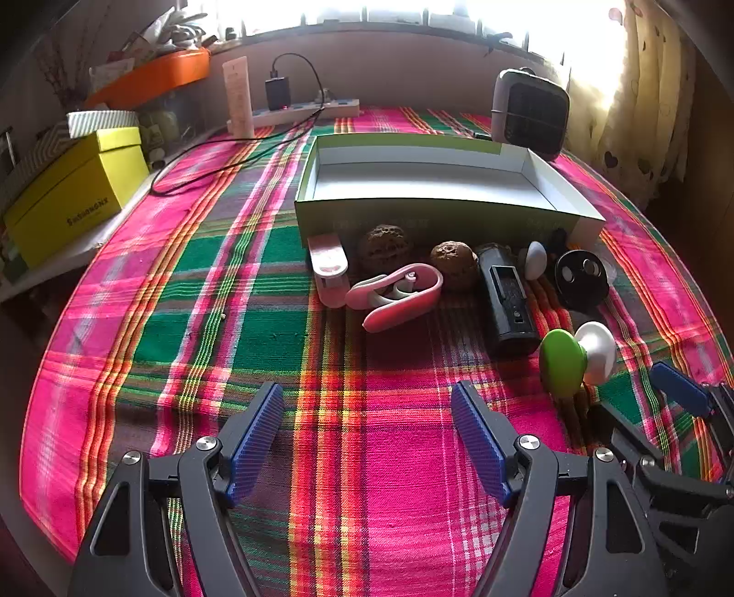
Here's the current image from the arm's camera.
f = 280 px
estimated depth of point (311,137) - 13.4 in
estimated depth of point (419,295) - 5.3 in
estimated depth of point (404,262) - 6.1 in
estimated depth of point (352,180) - 9.5 in
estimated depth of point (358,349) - 5.4 in
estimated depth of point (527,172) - 10.3 in
